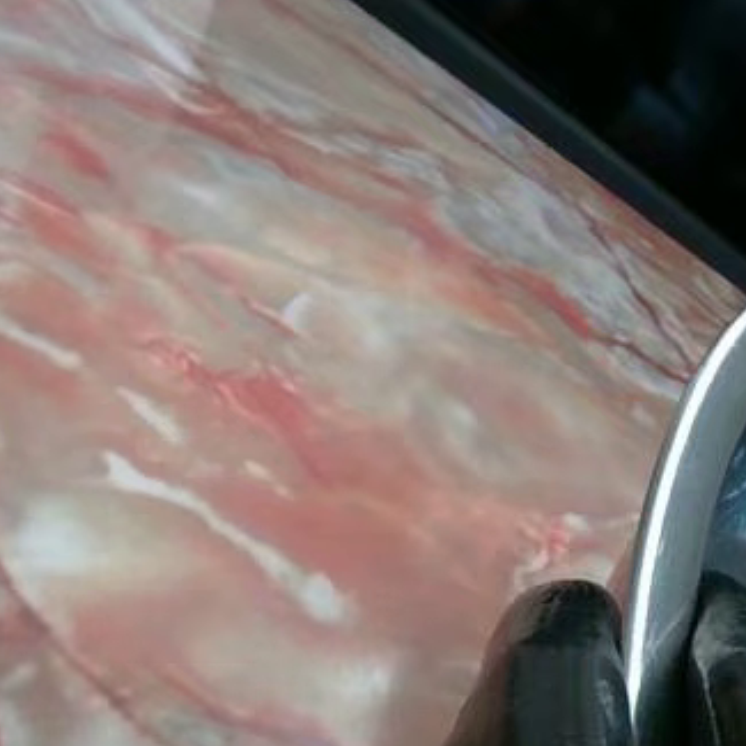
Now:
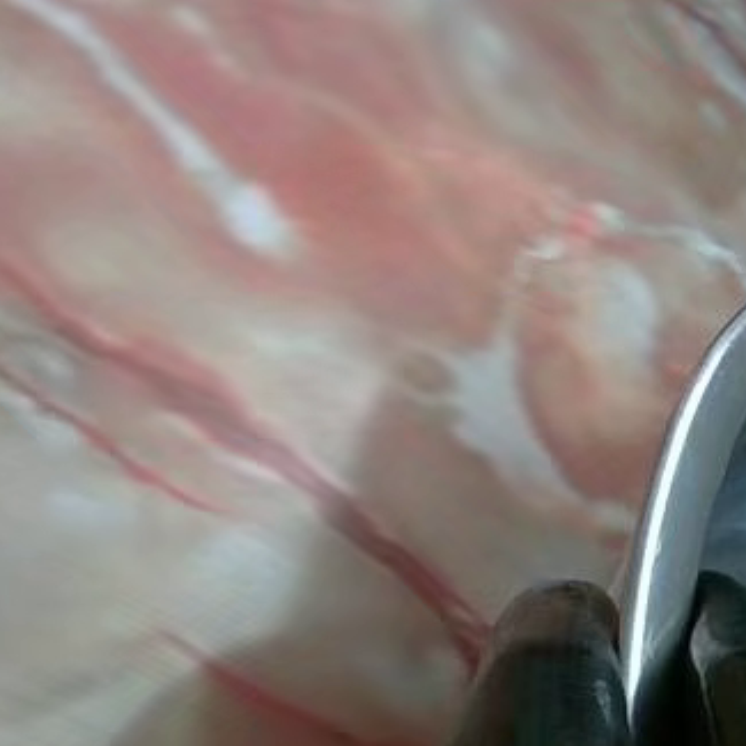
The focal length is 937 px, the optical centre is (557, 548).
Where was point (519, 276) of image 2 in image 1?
[518, 592]
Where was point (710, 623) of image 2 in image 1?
on the gripper
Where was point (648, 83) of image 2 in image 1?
[587, 408]
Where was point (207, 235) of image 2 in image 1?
[292, 620]
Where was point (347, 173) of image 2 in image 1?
[378, 547]
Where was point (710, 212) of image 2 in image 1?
hidden
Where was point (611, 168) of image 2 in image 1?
[572, 485]
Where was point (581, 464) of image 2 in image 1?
hidden
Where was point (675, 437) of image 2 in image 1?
on the gripper
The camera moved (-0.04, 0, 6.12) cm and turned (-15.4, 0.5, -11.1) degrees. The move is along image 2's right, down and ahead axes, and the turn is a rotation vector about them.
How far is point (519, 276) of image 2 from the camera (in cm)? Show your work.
In image 1: (518, 592)
Lens distortion: small
With the camera's turn undone = (518, 592) rotated by (15.4, -0.5, 11.1) degrees = (526, 329)
Shift in y = 329 - 276 = 53 px
Pixels from centre = 329 - 548 = -219 px
Depth = (focal length × move down - pixels from centre × move ahead) / shift = (937 × 0 - (-219) × 6.12) / 53 = (0 - (-1340.28)) / 53 = 1340.28 / 53 = 25.3 cm
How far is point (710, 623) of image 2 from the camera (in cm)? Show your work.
In image 1: it moves with the camera, so can't triangulate
Depth by eye ≈ 8.3 cm
